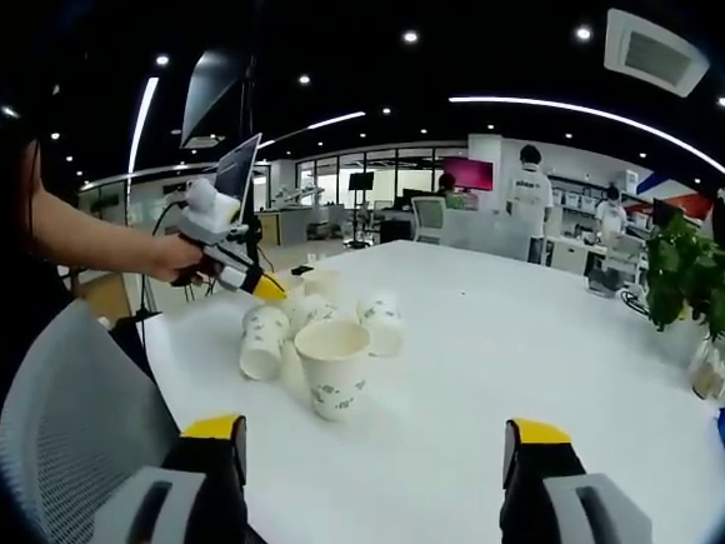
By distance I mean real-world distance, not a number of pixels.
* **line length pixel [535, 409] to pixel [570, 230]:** 195.0 in.
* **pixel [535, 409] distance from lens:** 9.0 in.
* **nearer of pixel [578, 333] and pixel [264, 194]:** Pixel [578, 333].
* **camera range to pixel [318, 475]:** 6.8 in.
